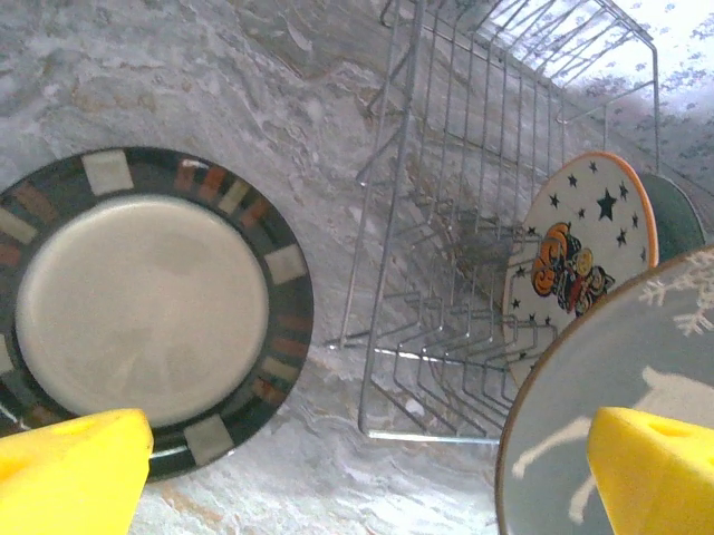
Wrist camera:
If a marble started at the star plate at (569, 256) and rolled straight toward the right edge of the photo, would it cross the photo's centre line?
No

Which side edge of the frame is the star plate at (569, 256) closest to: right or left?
Right

